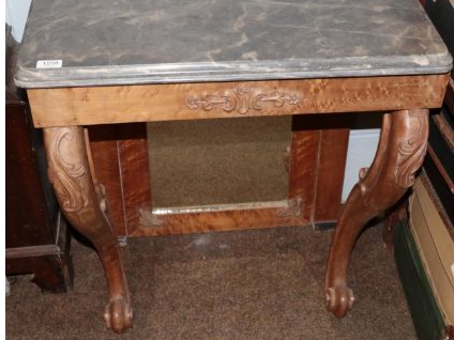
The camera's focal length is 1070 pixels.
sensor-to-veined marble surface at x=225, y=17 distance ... 2.15 meters.
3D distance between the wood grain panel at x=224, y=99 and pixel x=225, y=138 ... 0.57 meters.
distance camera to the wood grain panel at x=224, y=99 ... 2.07 meters.
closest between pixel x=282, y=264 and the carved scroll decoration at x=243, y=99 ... The carved scroll decoration at x=243, y=99.
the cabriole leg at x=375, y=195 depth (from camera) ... 2.35 meters.
